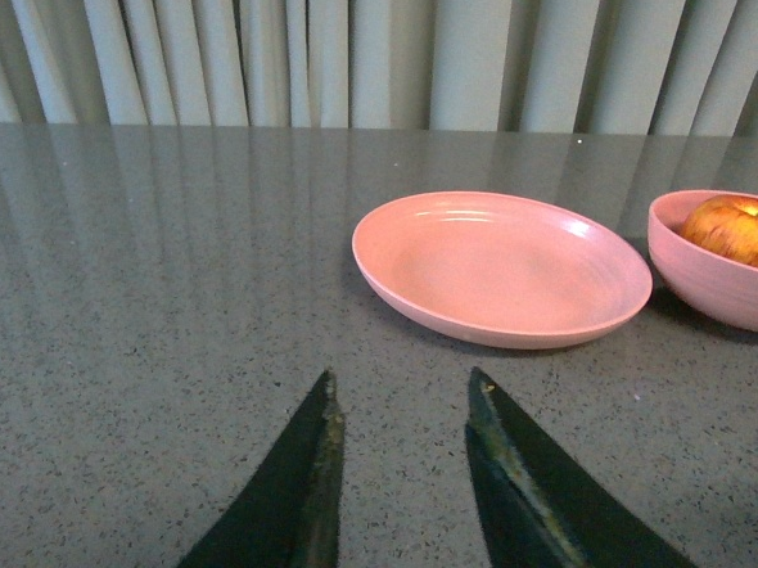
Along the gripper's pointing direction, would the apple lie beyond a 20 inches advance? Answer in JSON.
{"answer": false}
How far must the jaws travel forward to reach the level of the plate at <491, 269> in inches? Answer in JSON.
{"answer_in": 9.4}
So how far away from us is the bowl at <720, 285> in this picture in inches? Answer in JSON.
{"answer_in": 11.3}
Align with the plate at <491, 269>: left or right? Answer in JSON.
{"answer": "right"}
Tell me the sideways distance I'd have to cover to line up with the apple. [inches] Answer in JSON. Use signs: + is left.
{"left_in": -8.9}
